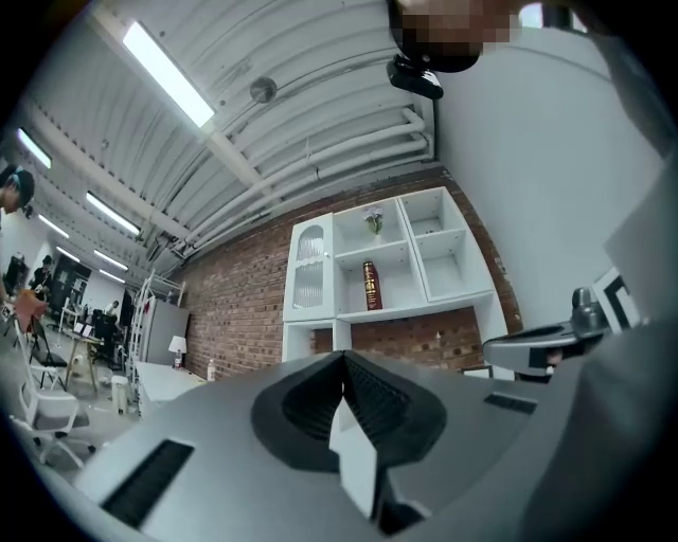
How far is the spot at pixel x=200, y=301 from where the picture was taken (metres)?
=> 1.84
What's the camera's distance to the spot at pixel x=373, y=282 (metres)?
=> 0.79
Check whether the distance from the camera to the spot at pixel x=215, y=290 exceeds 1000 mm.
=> yes
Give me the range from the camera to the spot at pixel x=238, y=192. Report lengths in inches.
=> 70
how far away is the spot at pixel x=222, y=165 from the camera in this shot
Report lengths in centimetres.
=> 144
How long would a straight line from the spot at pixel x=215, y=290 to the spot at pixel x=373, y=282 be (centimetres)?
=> 203
